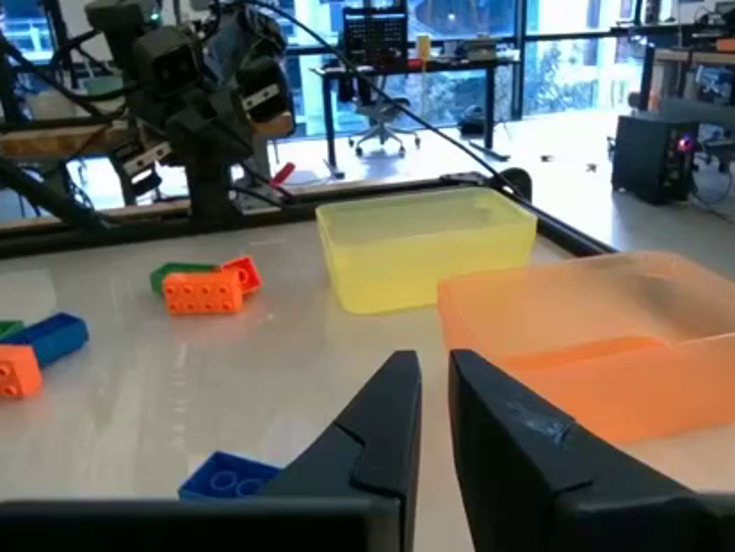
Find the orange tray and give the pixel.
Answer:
[625, 342]

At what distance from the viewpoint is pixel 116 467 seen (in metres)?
0.337

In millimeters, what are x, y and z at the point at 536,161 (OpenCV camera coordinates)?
(1255, -851, 4250)

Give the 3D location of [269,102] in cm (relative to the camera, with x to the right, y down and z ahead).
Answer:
(-9.8, -17.4, 58.7)

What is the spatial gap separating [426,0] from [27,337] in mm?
4415

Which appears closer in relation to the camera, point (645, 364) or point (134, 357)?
point (645, 364)

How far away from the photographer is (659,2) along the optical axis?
12.184 feet

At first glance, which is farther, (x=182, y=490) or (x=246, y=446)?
(x=246, y=446)

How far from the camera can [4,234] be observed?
72.1 centimetres

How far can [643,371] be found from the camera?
30.3 cm

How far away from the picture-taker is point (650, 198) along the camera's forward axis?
10.815ft

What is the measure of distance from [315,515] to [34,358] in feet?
1.471

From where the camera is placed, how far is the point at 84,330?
1.534 ft

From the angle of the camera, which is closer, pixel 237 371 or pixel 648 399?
pixel 648 399

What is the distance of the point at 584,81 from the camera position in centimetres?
457.8

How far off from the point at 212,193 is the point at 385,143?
3876mm

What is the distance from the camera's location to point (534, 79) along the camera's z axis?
4.552 metres

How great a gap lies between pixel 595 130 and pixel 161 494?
187.46 inches
